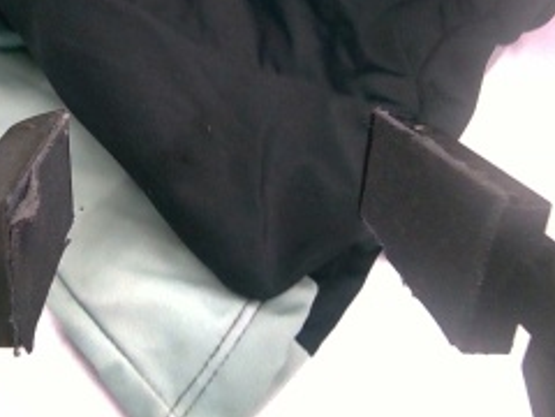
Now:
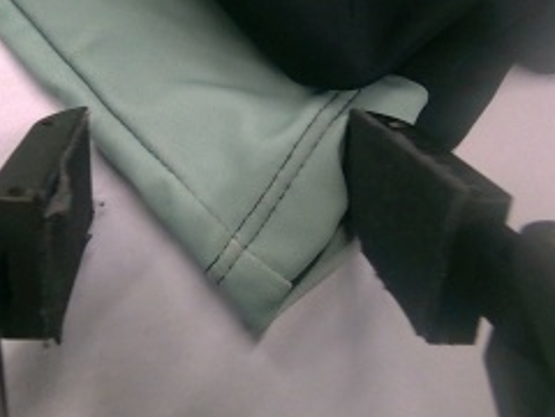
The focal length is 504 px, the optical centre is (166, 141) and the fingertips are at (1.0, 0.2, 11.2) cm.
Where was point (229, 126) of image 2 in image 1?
[173, 315]
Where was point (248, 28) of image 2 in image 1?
[189, 243]
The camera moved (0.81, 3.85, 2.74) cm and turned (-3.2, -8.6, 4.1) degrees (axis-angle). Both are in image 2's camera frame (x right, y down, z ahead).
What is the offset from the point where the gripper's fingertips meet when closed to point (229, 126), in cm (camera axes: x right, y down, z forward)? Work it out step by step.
Match in image 1: (173, 315)
Lens distortion: small
Without the rotation = (173, 315) rotated by (3.2, 8.6, -4.1) degrees = (260, 283)
Parallax in y = 283 - 126 = 157 px
Pixels from centre = 283 - 141 = 142 px
Depth = (focal length * move down - pixels from centre * move ahead) / parallax = (504 * 3.85 - 142 * 2.74) / 157 = (1940.4 - 389.08) / 157 = 1551.32 / 157 = 9.9 cm
Right of the camera = (x - centre x) * depth / focal length = (229 - 166) * 9.9 / 504 = 1.2 cm
Down from the camera = (y - centre y) * depth / focal length = (126 - 141) * 9.9 / 504 = -0.3 cm
Offset = (right, down, depth) - fingertips = (1.2, -0.3, 9.9) - (1.0, 0.2, 11.2) = (0.2, -0.5, -1.3) cm
Between the fingers? yes
